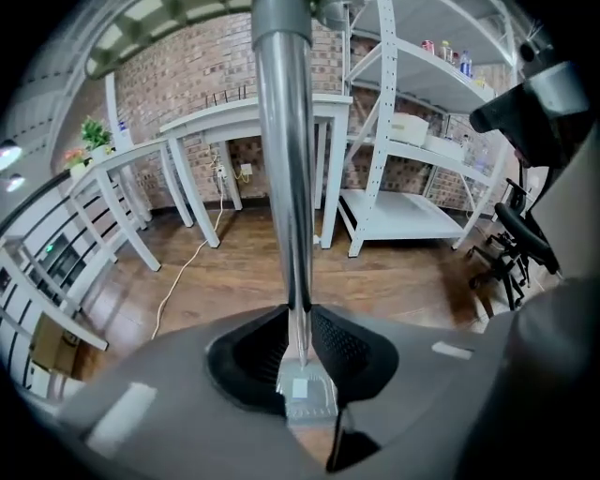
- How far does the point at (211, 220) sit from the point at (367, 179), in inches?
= 55.3
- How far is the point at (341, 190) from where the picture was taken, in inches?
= 44.1
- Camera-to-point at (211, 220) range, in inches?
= 44.3
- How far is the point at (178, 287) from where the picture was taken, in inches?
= 24.2
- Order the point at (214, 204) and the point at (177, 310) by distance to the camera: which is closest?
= point at (177, 310)
